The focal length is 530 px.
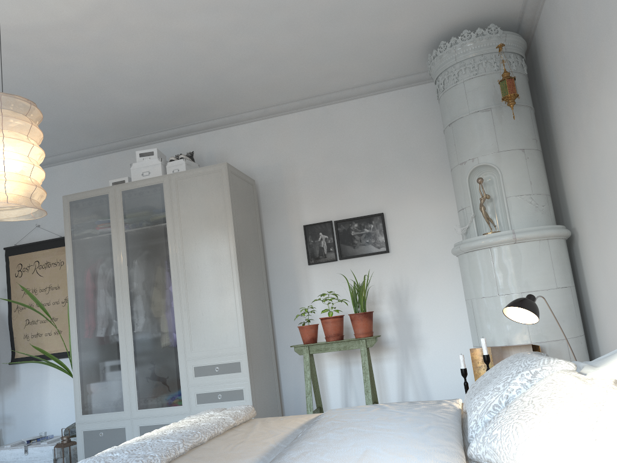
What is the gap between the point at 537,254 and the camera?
335 centimetres

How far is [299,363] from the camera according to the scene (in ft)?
14.5

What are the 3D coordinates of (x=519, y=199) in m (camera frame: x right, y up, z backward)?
(1.36, 0.27, -3.46)

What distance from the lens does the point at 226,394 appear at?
149 inches

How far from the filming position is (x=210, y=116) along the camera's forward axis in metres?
4.71

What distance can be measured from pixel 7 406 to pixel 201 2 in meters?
4.21

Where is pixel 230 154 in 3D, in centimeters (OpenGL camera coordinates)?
(-70, 78, -480)

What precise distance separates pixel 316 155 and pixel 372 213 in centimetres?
71

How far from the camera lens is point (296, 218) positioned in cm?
458

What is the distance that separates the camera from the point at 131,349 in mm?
4002

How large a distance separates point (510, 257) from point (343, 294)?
4.81 feet

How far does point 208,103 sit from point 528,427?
3870mm

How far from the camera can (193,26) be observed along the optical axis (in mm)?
3307

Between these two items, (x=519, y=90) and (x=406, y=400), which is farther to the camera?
(x=406, y=400)

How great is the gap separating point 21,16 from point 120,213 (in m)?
1.57

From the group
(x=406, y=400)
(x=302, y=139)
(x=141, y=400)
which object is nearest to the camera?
(x=406, y=400)

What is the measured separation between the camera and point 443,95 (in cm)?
382

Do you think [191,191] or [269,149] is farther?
[269,149]

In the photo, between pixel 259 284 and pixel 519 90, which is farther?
pixel 259 284

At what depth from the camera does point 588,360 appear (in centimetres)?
339

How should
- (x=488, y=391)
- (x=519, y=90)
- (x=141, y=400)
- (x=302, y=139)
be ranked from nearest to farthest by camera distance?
(x=488, y=391) → (x=519, y=90) → (x=302, y=139) → (x=141, y=400)

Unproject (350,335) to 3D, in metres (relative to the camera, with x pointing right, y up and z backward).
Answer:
(0.35, -0.77, -4.35)

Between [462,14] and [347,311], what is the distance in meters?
2.35
